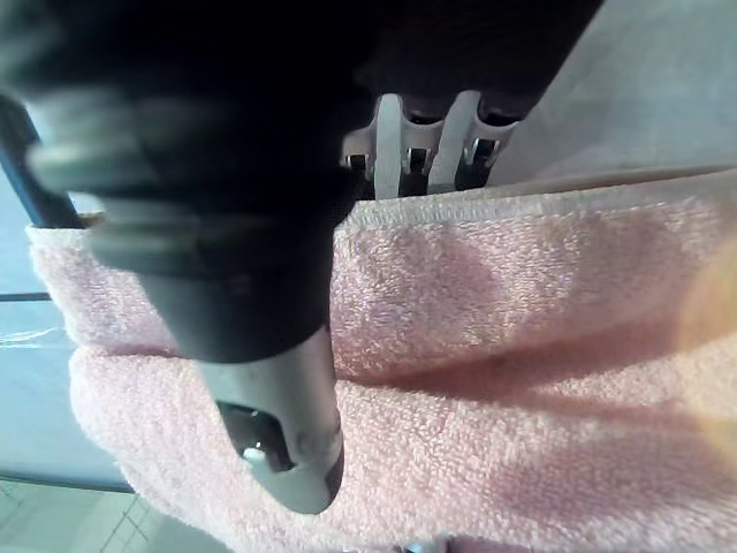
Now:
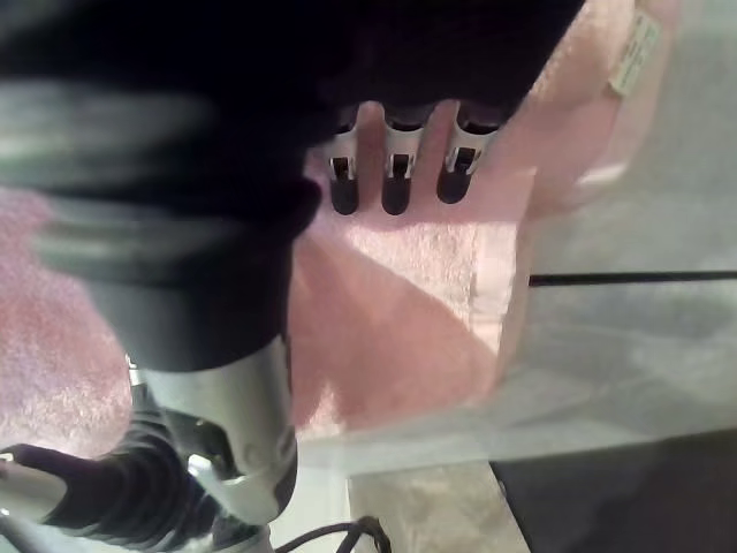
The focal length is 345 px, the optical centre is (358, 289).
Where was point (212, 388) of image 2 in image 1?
on the gripper
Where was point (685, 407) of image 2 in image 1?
out of view
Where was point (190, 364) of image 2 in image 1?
on the gripper
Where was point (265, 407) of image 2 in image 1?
on the gripper
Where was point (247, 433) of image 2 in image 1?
on the gripper
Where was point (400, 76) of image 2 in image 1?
on the gripper
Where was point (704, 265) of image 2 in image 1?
out of view
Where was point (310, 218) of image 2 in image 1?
on the gripper
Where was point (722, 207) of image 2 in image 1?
out of view
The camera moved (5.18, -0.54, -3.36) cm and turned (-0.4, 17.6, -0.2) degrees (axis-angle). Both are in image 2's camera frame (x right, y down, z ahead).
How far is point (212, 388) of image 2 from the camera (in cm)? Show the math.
Match in image 1: it moves with the camera, so can't triangulate
Depth by eye ~ 6.8 cm
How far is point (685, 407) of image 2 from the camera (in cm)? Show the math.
Match in image 1: out of view, so can't triangulate
Depth by eye ~ 37.2 cm
